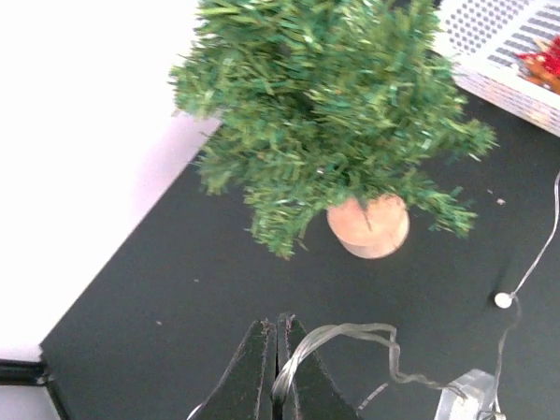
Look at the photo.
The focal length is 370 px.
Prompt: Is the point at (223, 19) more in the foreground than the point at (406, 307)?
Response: Yes

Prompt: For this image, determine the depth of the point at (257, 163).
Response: 26.3 cm

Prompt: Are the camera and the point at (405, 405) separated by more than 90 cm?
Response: No

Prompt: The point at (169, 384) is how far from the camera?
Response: 51.2 cm

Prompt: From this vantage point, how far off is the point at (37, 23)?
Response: 43.4 cm

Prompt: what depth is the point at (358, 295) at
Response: 46.3 cm

